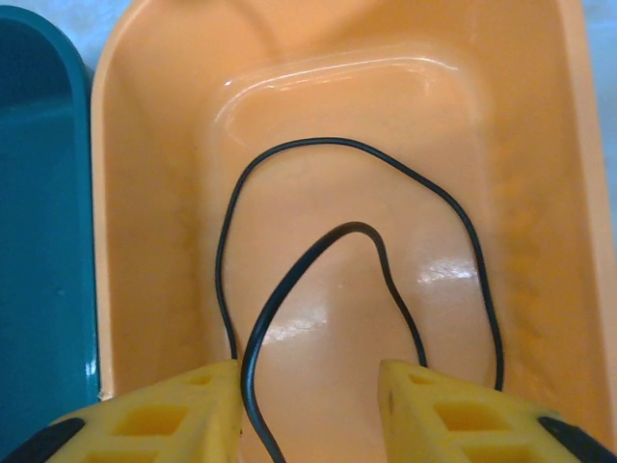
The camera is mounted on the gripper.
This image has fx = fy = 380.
[request] Figure out the distance from the fingertips to the orange plastic tub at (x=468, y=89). I need it in mm.
[reply] 143
